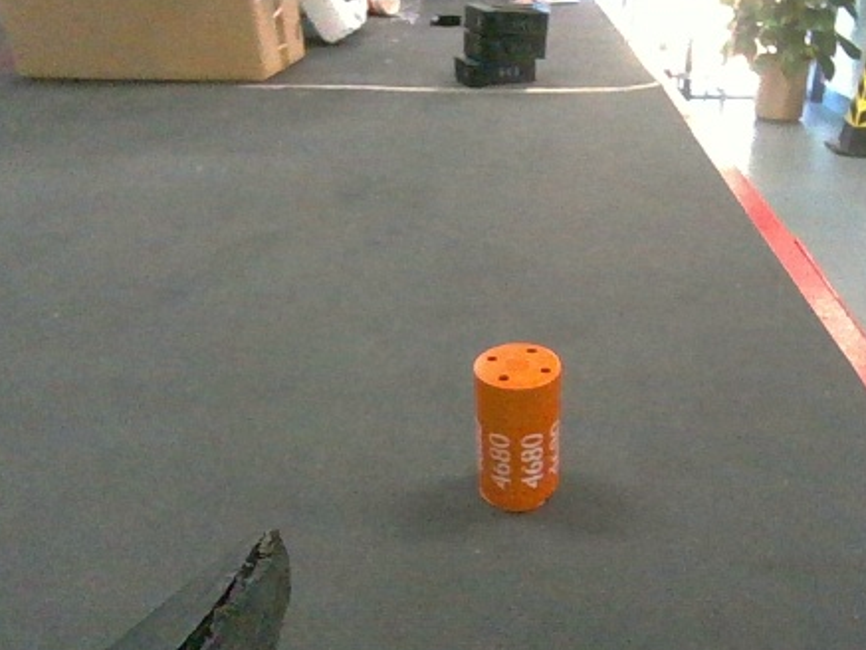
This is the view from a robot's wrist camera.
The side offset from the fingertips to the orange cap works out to 21 mm left.
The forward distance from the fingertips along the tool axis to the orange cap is 266 mm.
